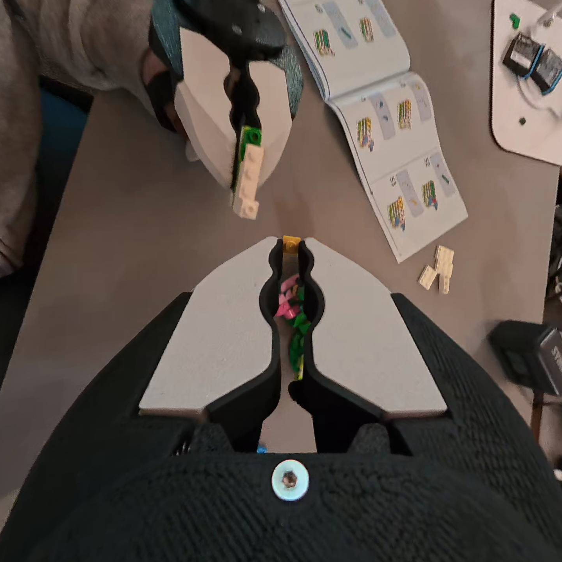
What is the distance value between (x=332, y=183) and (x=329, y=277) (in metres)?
0.250

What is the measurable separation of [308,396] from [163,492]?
0.036m

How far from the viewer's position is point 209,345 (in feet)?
0.264

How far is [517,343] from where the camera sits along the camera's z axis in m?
0.363

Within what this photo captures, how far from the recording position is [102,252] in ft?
0.860

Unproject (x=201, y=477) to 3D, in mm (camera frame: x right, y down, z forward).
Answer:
(-12, 31, 53)

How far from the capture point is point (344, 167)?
0.330 meters

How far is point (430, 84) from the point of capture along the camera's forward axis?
36.5 centimetres

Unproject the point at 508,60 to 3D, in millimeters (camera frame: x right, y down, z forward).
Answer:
(305, -297, 389)

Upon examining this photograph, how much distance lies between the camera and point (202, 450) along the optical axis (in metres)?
0.060

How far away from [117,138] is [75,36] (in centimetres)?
7.0

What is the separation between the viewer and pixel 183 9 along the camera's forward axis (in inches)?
6.75

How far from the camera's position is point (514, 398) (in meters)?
0.415

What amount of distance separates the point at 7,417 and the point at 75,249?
130 millimetres

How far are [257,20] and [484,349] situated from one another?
42.6cm

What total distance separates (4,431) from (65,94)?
1.367 feet

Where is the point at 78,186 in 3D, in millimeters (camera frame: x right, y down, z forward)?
(-161, -78, 255)

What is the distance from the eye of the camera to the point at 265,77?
0.180 meters
